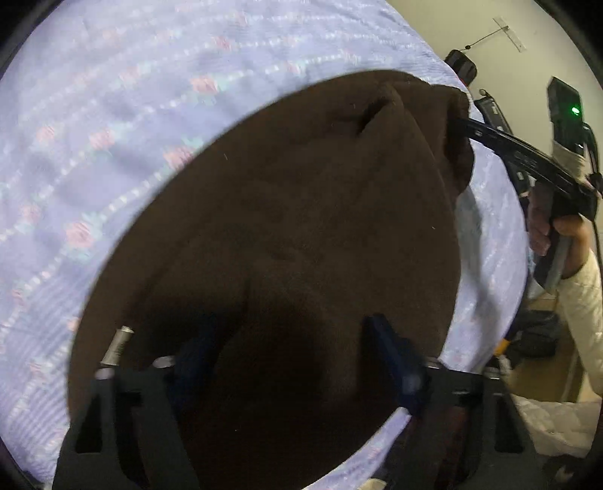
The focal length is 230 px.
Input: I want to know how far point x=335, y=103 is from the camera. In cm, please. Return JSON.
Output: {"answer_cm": 14.9}
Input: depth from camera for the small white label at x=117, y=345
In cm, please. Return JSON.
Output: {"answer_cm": 9.4}
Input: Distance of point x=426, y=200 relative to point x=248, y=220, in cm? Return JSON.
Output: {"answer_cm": 12.9}
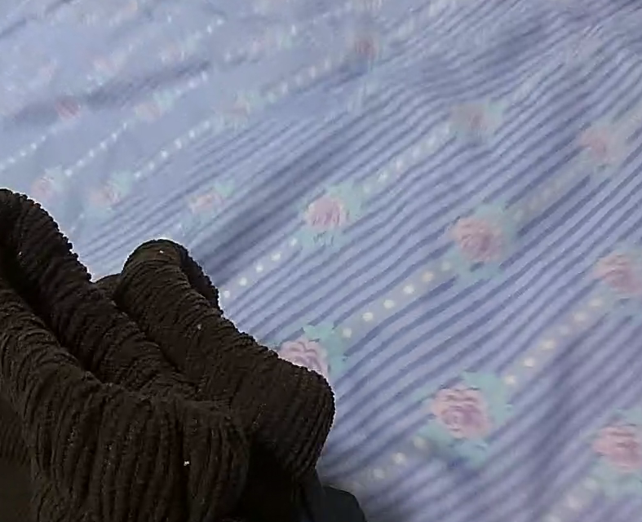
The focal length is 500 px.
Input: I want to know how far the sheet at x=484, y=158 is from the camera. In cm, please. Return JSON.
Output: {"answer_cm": 21.6}
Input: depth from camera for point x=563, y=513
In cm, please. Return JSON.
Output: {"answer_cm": 13.9}
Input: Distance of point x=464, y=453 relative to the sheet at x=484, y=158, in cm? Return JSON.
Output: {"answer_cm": 12.6}
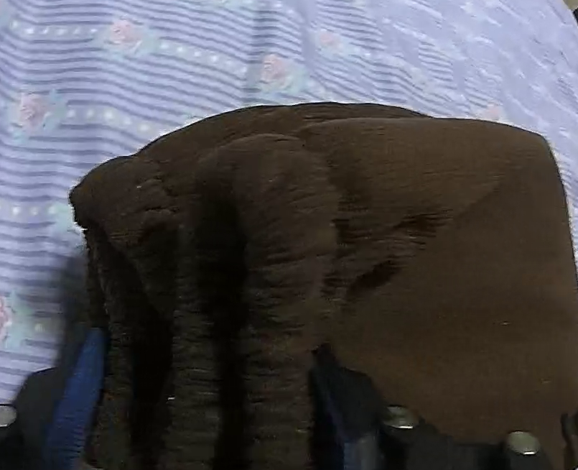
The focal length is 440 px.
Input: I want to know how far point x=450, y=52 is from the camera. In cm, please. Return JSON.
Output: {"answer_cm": 36.6}
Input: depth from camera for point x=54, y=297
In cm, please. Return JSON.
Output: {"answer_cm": 17.2}
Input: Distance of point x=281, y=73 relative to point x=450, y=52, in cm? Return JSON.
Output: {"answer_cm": 20.2}
